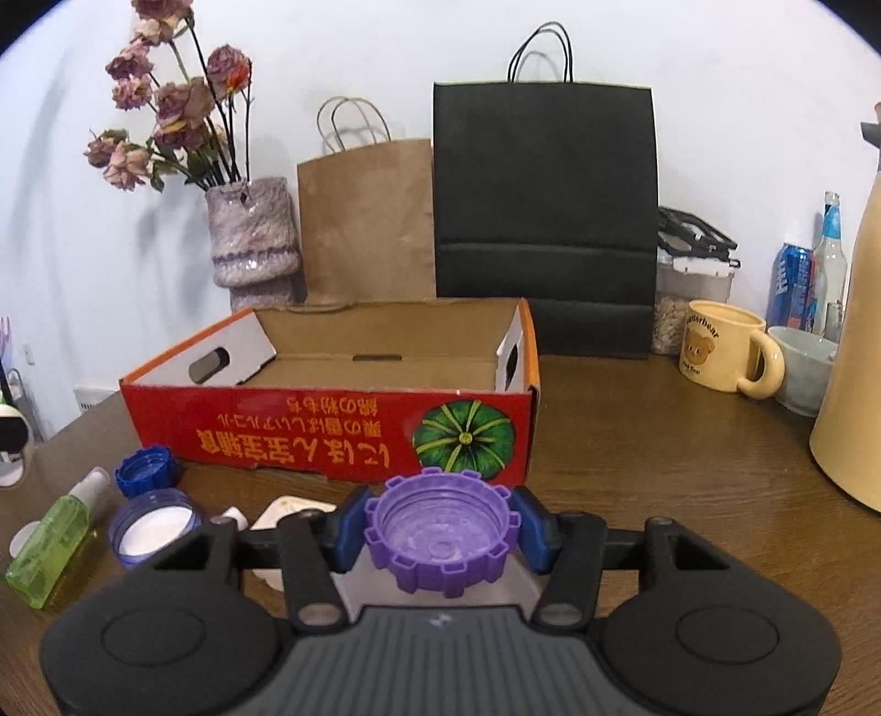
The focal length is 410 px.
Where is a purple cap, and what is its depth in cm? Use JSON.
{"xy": [441, 530], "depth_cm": 12.8}
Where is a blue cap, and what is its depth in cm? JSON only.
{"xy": [151, 468], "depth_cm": 25.3}
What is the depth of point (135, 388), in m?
0.260
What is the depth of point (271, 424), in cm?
25.1
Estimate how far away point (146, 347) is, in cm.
75.4
